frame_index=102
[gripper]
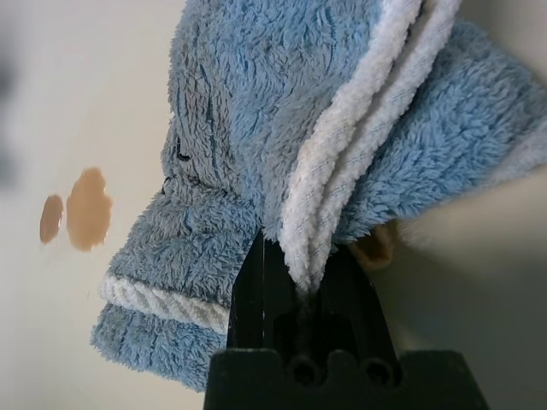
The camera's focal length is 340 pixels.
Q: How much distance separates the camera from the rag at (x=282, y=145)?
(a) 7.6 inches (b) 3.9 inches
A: (b) 3.9 inches
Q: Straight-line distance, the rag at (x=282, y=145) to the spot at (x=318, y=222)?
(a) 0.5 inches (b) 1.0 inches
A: (b) 1.0 inches
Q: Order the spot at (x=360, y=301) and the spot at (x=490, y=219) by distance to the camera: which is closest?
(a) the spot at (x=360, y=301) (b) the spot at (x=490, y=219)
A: (a) the spot at (x=360, y=301)
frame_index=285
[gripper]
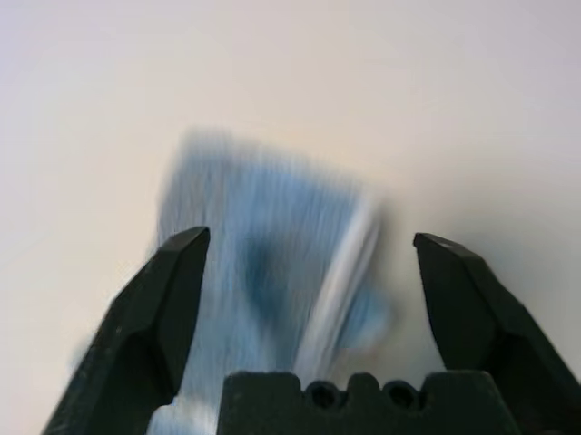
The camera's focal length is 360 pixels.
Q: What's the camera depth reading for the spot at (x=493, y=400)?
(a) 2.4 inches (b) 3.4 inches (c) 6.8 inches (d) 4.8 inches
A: (a) 2.4 inches
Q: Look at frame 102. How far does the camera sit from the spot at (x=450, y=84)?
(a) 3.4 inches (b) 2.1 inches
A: (a) 3.4 inches
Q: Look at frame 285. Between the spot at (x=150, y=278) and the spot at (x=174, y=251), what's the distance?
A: 0.5 inches
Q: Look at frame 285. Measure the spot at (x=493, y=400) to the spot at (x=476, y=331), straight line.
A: 1.1 inches
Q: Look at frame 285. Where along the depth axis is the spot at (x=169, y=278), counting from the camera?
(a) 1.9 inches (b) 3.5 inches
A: (b) 3.5 inches
